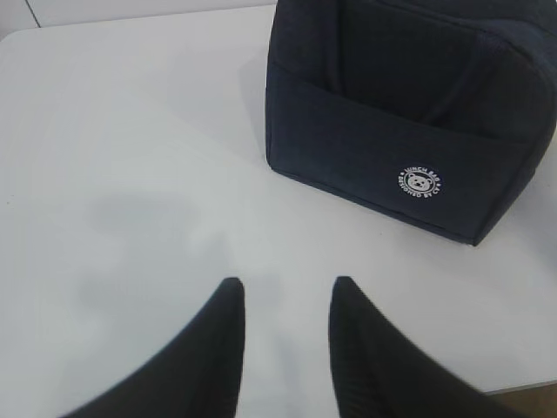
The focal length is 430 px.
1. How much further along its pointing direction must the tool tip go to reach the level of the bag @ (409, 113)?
Along the gripper's pointing direction, the bag @ (409, 113) lies ahead of the fingertips by 196 millimeters.
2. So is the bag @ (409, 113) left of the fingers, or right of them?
Compared with the jaws, the bag @ (409, 113) is off to the right.
